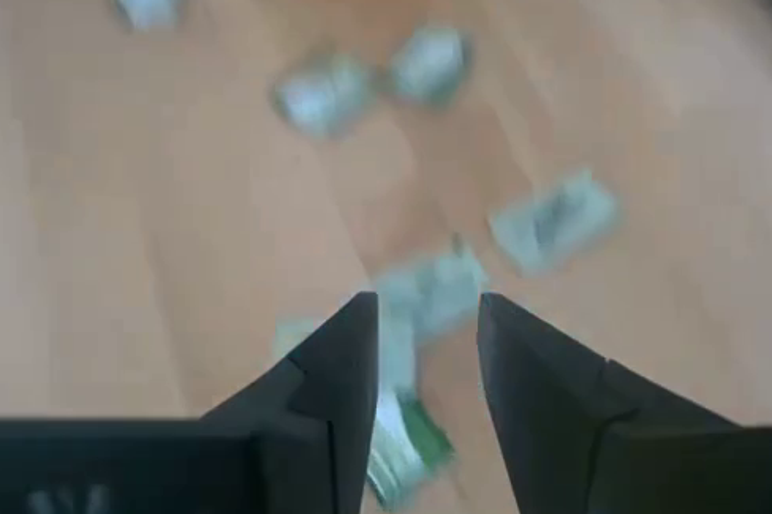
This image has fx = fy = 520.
Which direction and how far sideways to align the fingertips with the pale green packet @ (x=554, y=223)?
[a] 7.7 centimetres right [b] 7.7 centimetres left
Answer: [a]
How far is it, along the gripper's heading, from the fingertips to the pale green packet @ (x=554, y=223)?
[a] 14.1 centimetres [b] 29.1 centimetres
Answer: [a]
